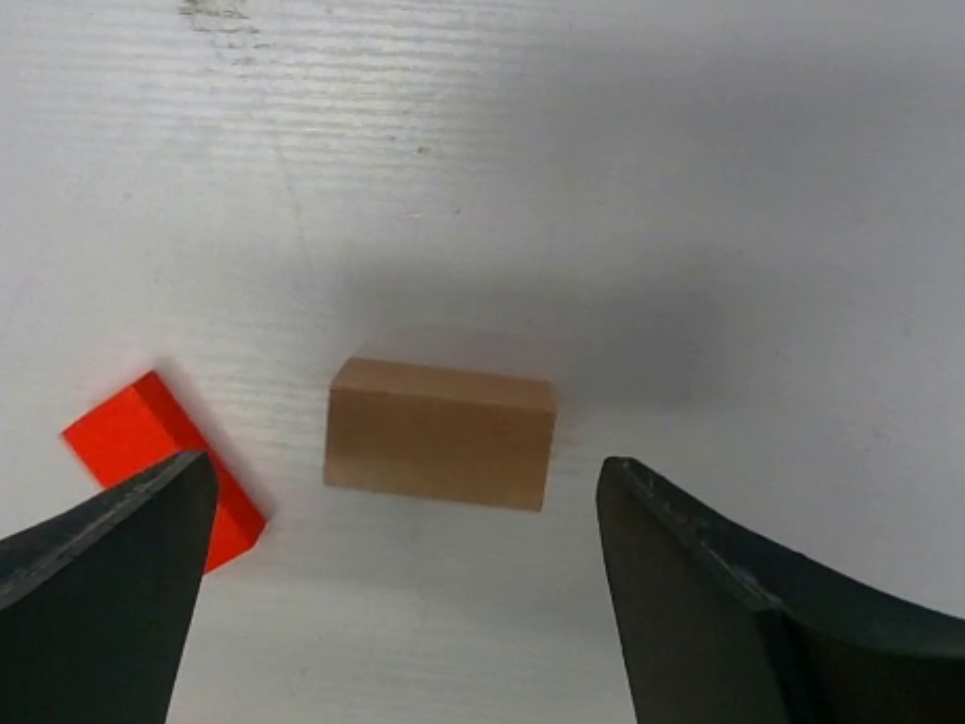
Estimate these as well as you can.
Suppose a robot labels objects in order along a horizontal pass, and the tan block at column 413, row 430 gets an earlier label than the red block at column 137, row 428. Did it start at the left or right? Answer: right
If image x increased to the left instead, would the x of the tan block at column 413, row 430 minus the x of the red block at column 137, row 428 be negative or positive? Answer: negative
